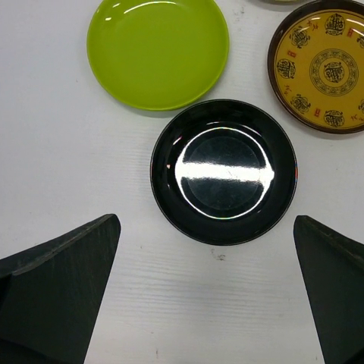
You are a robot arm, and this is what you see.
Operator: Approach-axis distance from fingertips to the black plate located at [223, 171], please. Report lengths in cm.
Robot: 13.0
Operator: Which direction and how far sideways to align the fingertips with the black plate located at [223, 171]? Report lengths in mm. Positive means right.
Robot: 11
